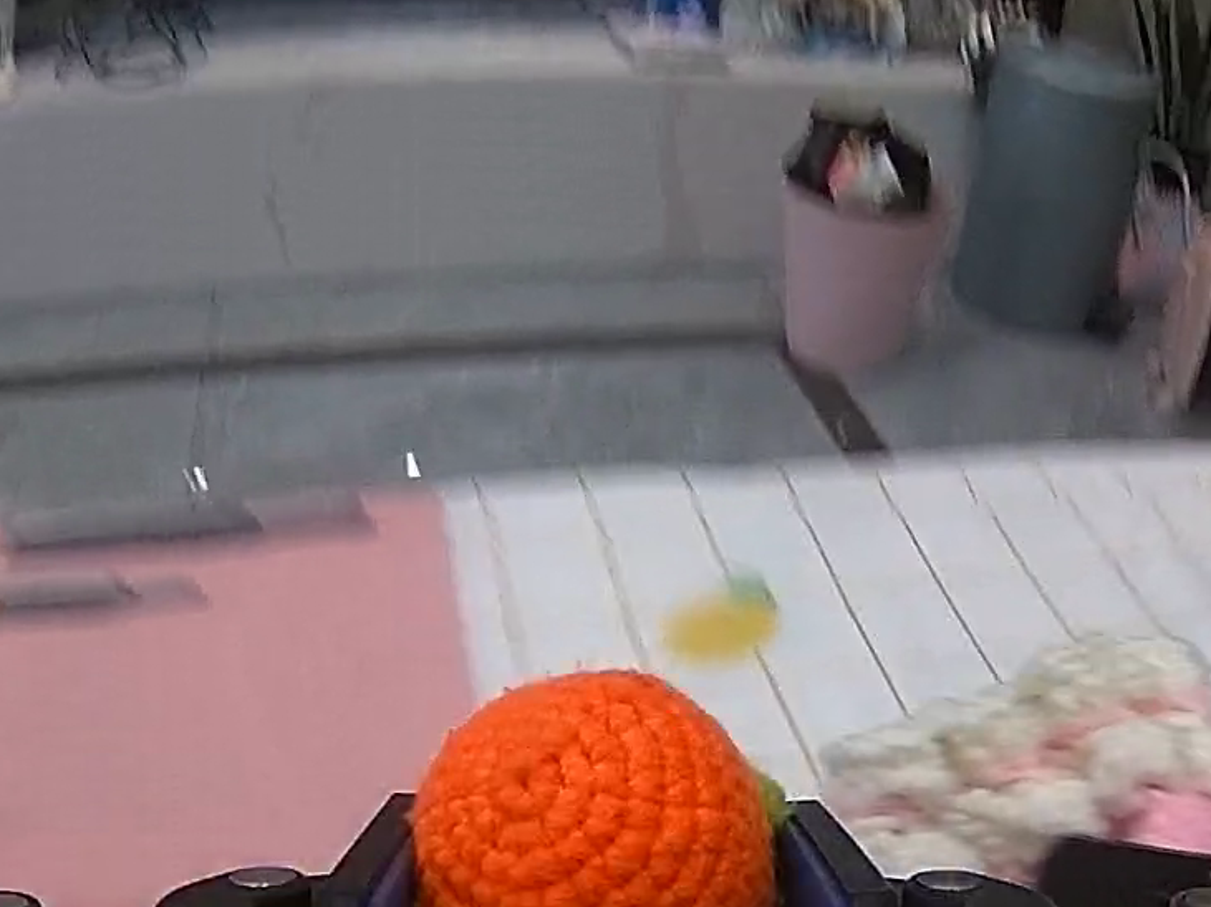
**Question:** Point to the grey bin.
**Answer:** x=1054, y=174

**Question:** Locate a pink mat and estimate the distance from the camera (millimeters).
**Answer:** x=151, y=689, 440mm

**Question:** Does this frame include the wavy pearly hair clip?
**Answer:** No

